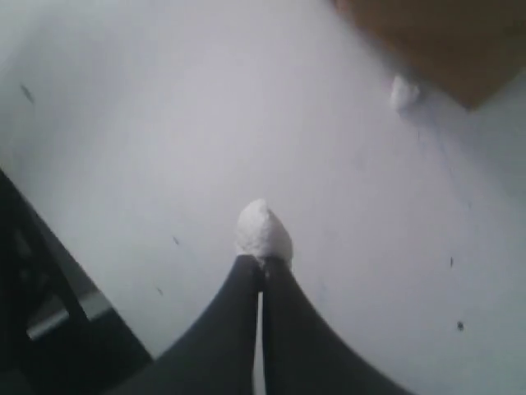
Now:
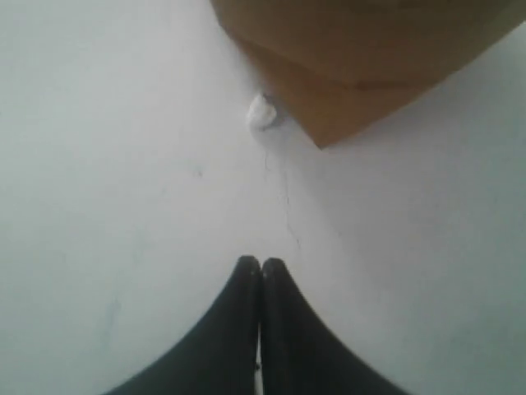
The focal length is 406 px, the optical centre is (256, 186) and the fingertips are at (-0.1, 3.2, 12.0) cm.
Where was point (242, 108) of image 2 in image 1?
[383, 92]
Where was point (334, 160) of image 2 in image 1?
[487, 117]
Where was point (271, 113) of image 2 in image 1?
[414, 91]
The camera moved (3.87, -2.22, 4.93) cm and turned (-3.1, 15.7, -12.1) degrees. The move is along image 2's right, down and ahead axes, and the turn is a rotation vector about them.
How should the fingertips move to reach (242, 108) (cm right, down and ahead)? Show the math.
Same point in image 1: (383, 92)
Lens distortion: small
Corrected for the turn = (383, 92) rotated by (3.1, -15.7, 12.1) degrees = (288, 90)
Shift in x = 288 - 242 = 46 px
Pixels from centre = 288 - 256 = 32 px
Depth = (focal length × move right - pixels from centre × move ahead) / shift = (406 × 3.87 - 32 × 4.93) / 46 = (1571.22 - 157.76) / 46 = 1413.46 / 46 = 30.7 cm
Right of the camera = (x - centre x) × depth / focal length = (242 - 256) × 30.7 / 406 = -1.1 cm
Down from the camera = (y - centre y) × depth / focal length = (108 - 186) × 30.7 / 406 = -5.9 cm
Offset = (right, down, depth) - fingertips = (-1.1, -5.9, 30.7) - (-0.1, 3.2, 12.0) = (-1.0, -9.1, 18.7) cm
Between the fingers? no
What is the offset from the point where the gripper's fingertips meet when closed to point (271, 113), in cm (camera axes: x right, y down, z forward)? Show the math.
Same point in image 1: (414, 91)
Lens distortion: small
Corrected for the turn = (414, 91) rotated by (3.1, -15.7, 12.1) degrees = (315, 97)
Shift in x = 315 - 271 = 44 px
Pixels from centre = 315 - 256 = 59 px
Depth = (focal length × move right - pixels from centre × move ahead) / shift = (406 × 3.87 - 59 × 4.93) / 44 = (1571.22 - 290.87) / 44 = 1280.35 / 44 = 29.1 cm
Right of the camera = (x - centre x) × depth / focal length = (271 - 256) × 29.1 / 406 = 1.1 cm
Down from the camera = (y - centre y) × depth / focal length = (113 - 186) × 29.1 / 406 = -5.2 cm
Offset = (right, down, depth) - fingertips = (1.1, -5.2, 29.1) - (-0.1, 3.2, 12.0) = (1.2, -8.4, 17.1) cm
Between the fingers? no
